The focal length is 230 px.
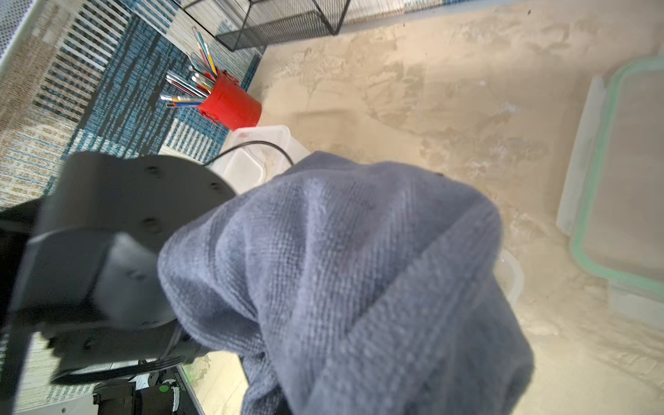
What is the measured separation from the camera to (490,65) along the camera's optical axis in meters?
0.30

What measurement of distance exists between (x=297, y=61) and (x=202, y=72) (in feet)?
0.69

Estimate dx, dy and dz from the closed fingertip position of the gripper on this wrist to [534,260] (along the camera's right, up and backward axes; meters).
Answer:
(0.197, 0.001, -0.128)

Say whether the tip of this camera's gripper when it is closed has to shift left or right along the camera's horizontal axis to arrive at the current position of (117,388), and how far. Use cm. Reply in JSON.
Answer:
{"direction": "left", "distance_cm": 33.8}

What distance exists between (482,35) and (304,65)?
34.2 cm

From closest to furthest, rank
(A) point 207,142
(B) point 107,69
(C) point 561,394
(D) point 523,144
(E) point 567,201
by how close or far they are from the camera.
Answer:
1. (C) point 561,394
2. (E) point 567,201
3. (D) point 523,144
4. (B) point 107,69
5. (A) point 207,142

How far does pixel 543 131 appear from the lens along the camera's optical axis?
0.25 meters

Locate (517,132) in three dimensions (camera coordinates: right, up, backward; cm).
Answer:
(21.0, 7.6, -26.0)

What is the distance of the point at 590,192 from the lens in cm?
21.5

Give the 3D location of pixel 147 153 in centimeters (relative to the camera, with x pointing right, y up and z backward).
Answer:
(-44.6, 11.9, -57.5)

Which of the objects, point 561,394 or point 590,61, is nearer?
point 561,394

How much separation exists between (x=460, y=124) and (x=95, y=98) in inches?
27.17

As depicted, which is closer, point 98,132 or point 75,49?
point 75,49

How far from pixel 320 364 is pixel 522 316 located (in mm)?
256

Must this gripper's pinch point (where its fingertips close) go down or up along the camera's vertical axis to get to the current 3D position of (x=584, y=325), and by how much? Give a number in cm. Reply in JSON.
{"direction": "down", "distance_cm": 4.3}

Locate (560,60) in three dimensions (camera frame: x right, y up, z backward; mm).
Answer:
(255, 148, -256)

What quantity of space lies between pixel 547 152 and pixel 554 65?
9.8 cm

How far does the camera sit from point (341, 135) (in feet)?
1.33

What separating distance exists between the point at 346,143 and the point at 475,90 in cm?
18.8

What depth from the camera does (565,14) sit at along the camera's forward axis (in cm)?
26.5

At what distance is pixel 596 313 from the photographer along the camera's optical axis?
19.3 cm

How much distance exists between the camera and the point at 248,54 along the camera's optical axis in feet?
2.20

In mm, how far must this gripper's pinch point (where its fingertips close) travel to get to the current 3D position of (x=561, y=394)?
234

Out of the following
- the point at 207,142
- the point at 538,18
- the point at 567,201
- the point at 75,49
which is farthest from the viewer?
the point at 207,142

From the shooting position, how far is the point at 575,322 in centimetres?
19.8

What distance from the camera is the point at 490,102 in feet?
0.93

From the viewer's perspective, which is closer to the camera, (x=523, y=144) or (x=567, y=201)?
(x=567, y=201)
